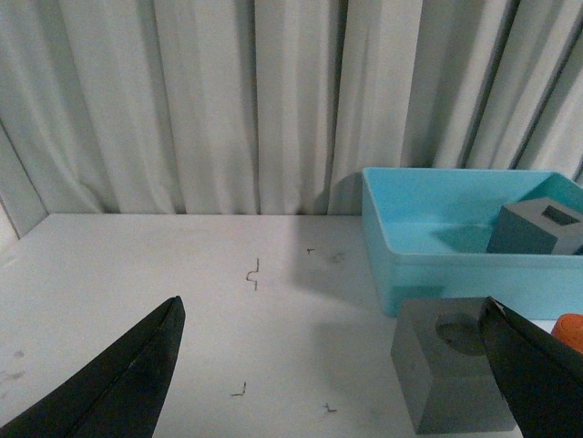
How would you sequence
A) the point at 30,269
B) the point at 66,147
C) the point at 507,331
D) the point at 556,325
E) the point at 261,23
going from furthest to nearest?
1. the point at 66,147
2. the point at 30,269
3. the point at 261,23
4. the point at 556,325
5. the point at 507,331

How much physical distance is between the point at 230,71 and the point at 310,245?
0.28 m

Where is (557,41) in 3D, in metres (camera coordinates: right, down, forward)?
(0.363, -0.249, 0.491)

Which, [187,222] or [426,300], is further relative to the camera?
[187,222]

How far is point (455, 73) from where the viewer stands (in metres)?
0.53

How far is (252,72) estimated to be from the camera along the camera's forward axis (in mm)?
526

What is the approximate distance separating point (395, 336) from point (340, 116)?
12.73 inches

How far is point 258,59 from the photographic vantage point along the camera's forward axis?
0.50 metres

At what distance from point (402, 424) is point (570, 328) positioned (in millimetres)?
174

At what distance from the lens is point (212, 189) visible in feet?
2.05

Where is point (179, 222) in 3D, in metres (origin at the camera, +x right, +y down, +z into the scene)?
(-0.195, -0.004, 0.635)

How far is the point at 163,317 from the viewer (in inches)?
3.46

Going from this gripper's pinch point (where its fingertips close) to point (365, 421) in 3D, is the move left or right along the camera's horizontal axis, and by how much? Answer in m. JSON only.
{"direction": "right", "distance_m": 0.060}

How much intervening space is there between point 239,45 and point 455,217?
0.44 metres

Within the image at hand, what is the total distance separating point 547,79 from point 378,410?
0.52 metres

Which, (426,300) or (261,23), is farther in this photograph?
(261,23)

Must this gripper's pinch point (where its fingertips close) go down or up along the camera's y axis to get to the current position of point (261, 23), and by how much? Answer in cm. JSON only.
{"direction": "up", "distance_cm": 28.5}

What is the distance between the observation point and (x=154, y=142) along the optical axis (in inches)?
22.94

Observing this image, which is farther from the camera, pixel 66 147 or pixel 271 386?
pixel 66 147

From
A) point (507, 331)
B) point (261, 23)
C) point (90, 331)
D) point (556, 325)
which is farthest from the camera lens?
point (261, 23)

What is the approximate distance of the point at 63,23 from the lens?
496mm

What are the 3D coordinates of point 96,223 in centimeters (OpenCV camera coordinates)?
(-34.1, -0.2, 63.1)

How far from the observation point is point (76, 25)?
0.48m

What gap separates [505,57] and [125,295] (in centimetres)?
63.0

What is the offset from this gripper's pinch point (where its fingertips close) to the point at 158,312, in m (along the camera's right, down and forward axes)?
(-0.042, 0.000, -0.012)

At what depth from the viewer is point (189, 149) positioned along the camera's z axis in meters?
0.58

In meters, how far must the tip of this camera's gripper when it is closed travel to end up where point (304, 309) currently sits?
0.37
